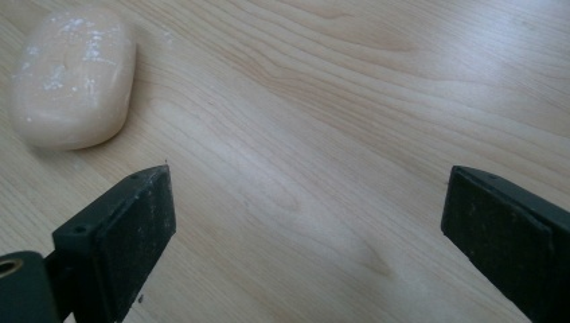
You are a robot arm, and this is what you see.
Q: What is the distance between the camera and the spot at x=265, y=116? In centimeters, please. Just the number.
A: 16.1
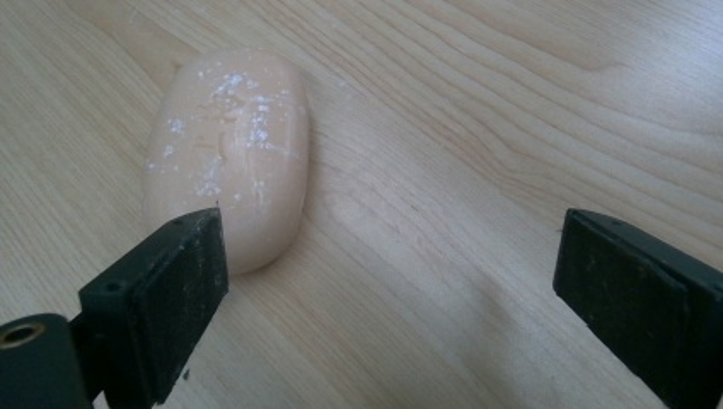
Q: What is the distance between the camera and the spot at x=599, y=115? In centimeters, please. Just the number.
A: 15.1
